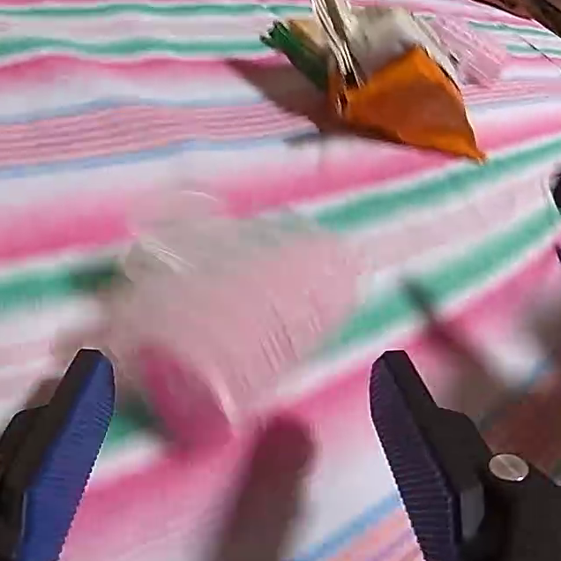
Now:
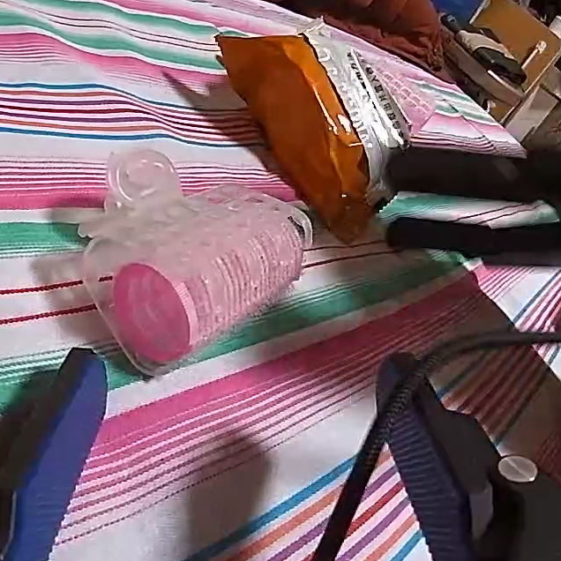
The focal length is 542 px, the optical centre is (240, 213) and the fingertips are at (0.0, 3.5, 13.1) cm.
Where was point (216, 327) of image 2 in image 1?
[253, 381]
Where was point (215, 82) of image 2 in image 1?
[261, 66]
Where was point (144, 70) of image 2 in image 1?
[178, 69]
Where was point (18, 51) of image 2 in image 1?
[34, 79]
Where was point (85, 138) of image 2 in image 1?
[104, 166]
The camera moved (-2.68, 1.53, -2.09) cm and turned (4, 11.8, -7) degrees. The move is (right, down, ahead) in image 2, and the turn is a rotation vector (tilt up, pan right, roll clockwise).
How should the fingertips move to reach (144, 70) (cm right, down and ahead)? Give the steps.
Same point in image 1: (178, 69)
Lens distortion: small
With the camera's turn undone = (178, 69) rotated by (-4, -11.8, 7) degrees = (79, 90)
Disparity in x = 79 - 144 = -65 px
Pixels from centre = 79 - 240 = -161 px
Depth = (focal length * move right - pixels from centre * move ahead) / disparity = (542 * (-2.68) - (-161) * (-2.09)) / (-65) = (-1452.56 - 336.49) / (-65) = -1789.05 / (-65) = 27.5 cm
Right of the camera: about -5.0 cm
Down from the camera: about -7.5 cm
Offset = (right, down, depth) - fingertips = (-5.0, -7.5, 27.5) - (0.0, 3.5, 13.1) = (-5.0, -11.0, 14.4) cm
If I closed now, would that point be between the fingertips? no
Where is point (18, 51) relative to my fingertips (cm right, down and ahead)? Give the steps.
Same point in image 1: (34, 79)
Lens distortion: large, but it mostly cancels out here
With the camera's turn undone = (34, 79) rotated by (-4, -11.8, 7) degrees = (-83, 74)
Disparity in x = -83 - 18 = -101 px
Pixels from centre = -83 - 240 = -323 px
Depth = (focal length * move right - pixels from centre * move ahead) / disparity = (542 * (-2.68) - (-323) * (-2.09)) / (-101) = (-1452.56 - 675.07) / (-101) = -2127.63 / (-101) = 21.1 cm
Right of the camera: about -9.4 cm
Down from the camera: about -6.9 cm
Offset = (right, down, depth) - fingertips = (-9.4, -6.9, 21.1) - (0.0, 3.5, 13.1) = (-9.4, -10.4, 8.0) cm
If I closed now, would that point be between the fingertips? no
